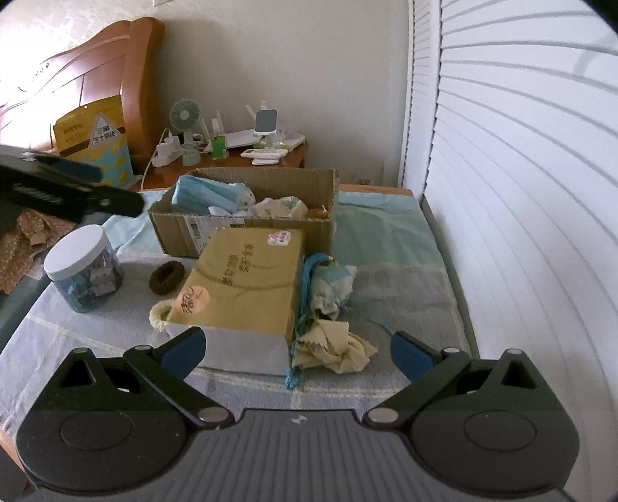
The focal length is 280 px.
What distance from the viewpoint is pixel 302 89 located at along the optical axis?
32.92 inches

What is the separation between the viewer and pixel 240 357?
8.33 inches

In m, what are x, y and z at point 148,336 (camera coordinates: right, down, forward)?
(-0.155, 0.072, 0.260)

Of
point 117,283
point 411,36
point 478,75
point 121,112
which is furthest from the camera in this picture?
point 121,112

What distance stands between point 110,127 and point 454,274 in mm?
1004

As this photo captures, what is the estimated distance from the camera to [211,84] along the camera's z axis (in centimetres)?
85.2

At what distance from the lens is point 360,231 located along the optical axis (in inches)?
14.87

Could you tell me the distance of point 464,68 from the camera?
25.4 cm

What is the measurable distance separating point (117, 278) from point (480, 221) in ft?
1.42

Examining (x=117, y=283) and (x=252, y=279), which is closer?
(x=252, y=279)

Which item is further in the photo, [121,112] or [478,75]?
[121,112]

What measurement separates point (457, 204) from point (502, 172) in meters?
0.12

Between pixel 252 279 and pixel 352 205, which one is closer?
pixel 252 279

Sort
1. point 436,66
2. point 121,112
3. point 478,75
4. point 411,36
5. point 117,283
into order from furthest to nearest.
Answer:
point 121,112
point 411,36
point 436,66
point 117,283
point 478,75

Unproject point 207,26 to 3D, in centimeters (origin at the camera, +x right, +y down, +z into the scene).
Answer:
(-32.3, -84.1, 70.7)

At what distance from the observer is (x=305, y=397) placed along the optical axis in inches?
8.24

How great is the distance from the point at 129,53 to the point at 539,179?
45.34 inches

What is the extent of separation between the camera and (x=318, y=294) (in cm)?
26.6

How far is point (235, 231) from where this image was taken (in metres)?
0.29

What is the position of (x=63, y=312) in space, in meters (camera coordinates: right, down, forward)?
(-0.315, 0.063, 0.286)

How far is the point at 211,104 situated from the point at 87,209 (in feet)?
3.16

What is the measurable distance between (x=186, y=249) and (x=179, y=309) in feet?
0.51

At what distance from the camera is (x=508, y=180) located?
196 millimetres
